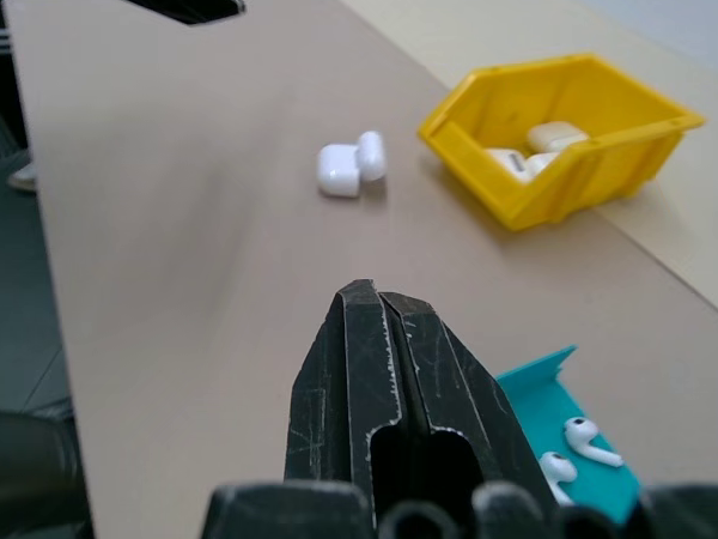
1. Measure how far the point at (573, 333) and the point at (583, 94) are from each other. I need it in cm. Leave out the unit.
23.4
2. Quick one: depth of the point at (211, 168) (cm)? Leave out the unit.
35.3
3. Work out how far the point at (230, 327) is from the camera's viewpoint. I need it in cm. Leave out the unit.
26.3
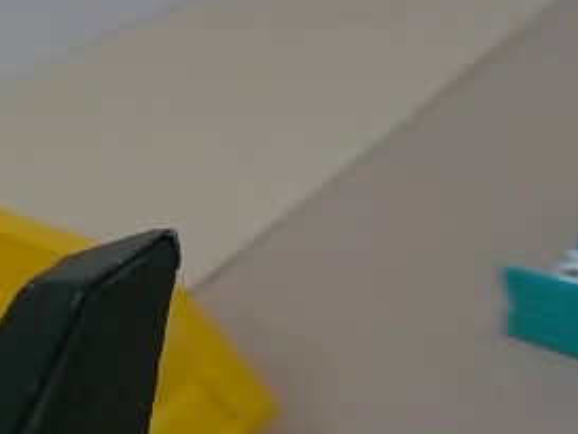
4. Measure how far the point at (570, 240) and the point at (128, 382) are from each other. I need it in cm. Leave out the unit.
31.2
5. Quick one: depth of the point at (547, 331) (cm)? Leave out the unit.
30.2
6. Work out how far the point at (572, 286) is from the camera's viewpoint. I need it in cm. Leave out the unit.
28.6
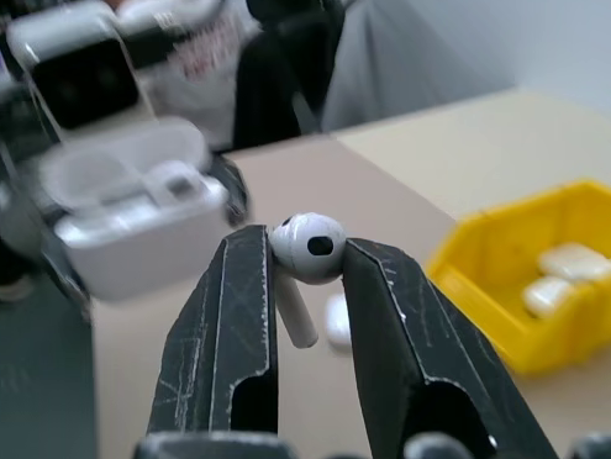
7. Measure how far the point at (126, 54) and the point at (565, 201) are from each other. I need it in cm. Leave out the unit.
37.2
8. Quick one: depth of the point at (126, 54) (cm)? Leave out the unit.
19.8
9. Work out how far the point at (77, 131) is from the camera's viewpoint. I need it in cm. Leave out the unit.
20.0
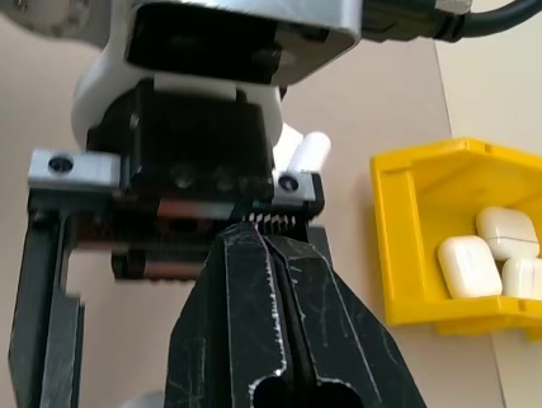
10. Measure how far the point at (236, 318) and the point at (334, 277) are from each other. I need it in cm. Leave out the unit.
1.8
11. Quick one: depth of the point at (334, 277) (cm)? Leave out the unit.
7.4
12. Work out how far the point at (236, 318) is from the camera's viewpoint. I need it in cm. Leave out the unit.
6.4
